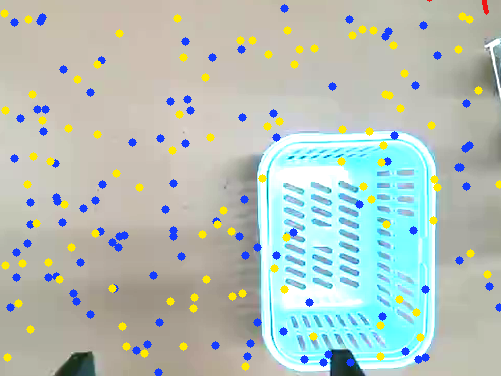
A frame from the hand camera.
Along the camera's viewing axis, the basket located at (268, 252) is 459mm out.
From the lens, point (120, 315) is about 595mm away.
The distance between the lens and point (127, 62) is 589mm.
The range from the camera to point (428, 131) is 605mm.
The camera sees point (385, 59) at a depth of 601mm.
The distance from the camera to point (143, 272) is 595mm.
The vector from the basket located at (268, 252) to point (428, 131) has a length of 324mm.
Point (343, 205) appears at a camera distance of 599mm.
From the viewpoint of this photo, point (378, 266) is 588mm away.
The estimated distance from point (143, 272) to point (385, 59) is 480mm.
